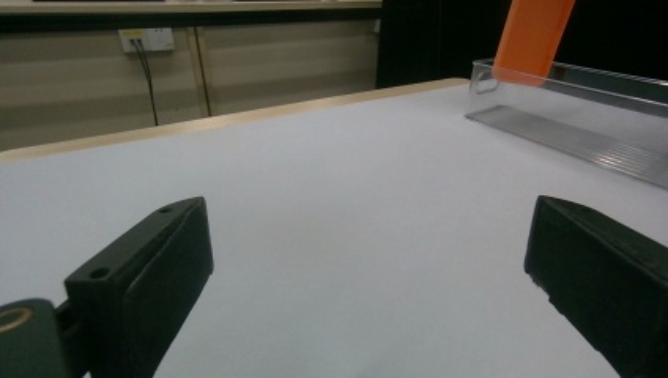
Which one's further back, the spot at column 227, row 244 or the spot at column 74, row 88?
A: the spot at column 227, row 244
B: the spot at column 74, row 88
Answer: B
Is the spot at column 478, row 292 located more distant from the camera compared to the spot at column 320, row 29?
A: Yes
B: No
Answer: B
Say which is nearer to the lens: the spot at column 326, row 284 or the spot at column 536, row 151.
A: the spot at column 536, row 151
B: the spot at column 326, row 284
Answer: B
So how far away from us is the spot at column 136, row 101 in this picture?
A: 2682 mm
B: 1268 mm
Answer: B
